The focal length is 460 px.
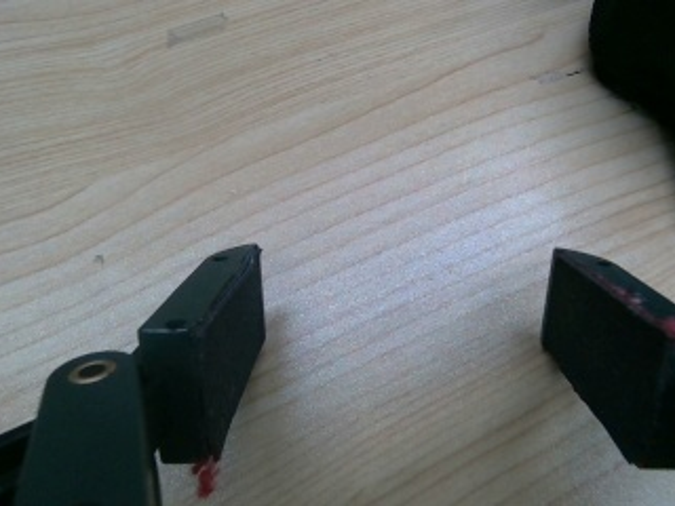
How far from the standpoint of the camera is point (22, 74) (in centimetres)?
15.5

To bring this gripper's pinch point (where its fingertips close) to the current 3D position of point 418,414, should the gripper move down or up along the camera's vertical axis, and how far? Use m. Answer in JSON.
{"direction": "down", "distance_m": 0.028}

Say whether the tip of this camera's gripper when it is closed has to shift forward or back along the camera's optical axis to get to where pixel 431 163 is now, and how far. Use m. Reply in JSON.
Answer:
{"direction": "forward", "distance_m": 0.020}

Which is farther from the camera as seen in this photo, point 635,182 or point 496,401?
point 635,182

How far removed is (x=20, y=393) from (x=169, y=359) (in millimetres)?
64

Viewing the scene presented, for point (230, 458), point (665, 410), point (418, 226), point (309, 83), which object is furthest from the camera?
point (309, 83)

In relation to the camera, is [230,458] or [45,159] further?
[45,159]

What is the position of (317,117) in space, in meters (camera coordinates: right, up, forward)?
(-0.006, 0.042, 0.143)

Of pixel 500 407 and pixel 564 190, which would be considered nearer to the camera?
pixel 500 407

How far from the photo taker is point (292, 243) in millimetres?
122

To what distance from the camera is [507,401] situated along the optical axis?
0.328ft

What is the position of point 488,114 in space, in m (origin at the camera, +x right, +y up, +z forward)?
(0.047, 0.043, 0.141)

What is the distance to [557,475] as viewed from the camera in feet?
0.303

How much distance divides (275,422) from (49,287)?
6.7 centimetres

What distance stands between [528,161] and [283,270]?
3.06 inches

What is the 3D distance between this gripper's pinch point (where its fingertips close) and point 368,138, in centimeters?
4.9

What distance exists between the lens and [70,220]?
0.127 metres

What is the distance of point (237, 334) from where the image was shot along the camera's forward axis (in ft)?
0.260

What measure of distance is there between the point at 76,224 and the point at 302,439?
8.3 cm

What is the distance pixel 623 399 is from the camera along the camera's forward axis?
0.223 ft

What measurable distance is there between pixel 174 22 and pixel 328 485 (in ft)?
0.527

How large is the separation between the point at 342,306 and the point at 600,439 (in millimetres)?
64

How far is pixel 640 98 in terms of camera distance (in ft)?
0.465

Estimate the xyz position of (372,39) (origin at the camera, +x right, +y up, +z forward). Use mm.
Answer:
(12, 75, 160)

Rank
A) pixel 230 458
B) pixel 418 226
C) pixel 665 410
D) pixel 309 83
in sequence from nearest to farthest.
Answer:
pixel 665 410
pixel 230 458
pixel 418 226
pixel 309 83

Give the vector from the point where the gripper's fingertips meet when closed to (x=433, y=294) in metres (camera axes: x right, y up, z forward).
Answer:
(0.008, -0.003, 0.000)

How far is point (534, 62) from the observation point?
0.152m
